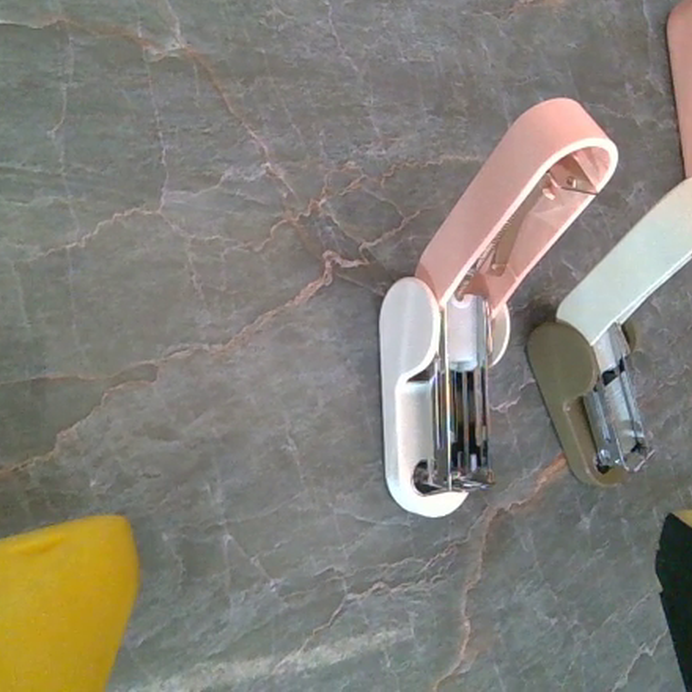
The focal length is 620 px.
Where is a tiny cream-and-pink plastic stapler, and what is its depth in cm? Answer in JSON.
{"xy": [445, 318], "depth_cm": 16.1}
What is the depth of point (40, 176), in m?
0.133
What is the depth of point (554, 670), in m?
0.203
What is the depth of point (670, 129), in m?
0.275
